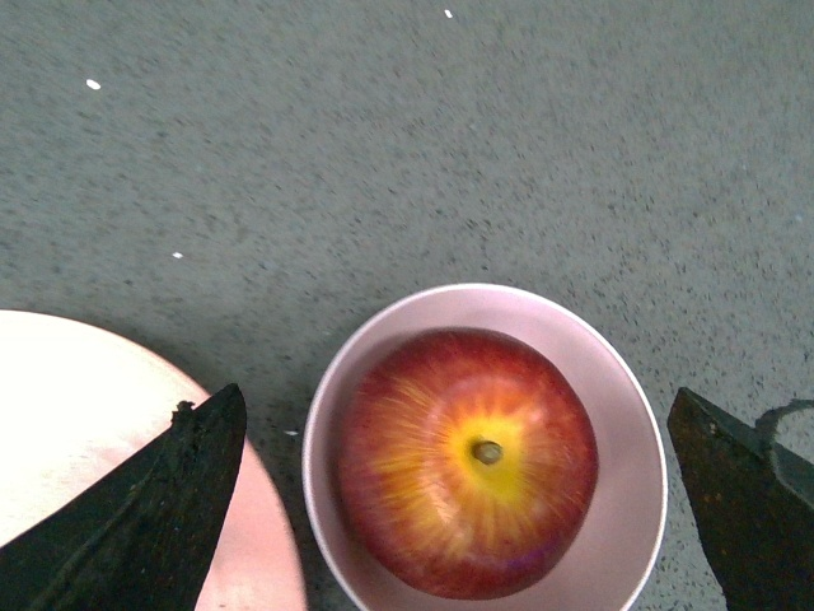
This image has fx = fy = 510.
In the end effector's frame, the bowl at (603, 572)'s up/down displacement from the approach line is 9.1 centimetres down.
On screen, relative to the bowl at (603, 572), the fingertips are higher.
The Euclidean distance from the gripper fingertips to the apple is 4.2 centimetres.
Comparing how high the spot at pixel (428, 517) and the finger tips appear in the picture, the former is lower.
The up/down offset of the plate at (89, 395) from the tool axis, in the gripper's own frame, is 4.8 centimetres down.
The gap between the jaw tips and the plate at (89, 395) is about 14.7 centimetres.
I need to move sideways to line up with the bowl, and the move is 5.5 centimetres to the right.
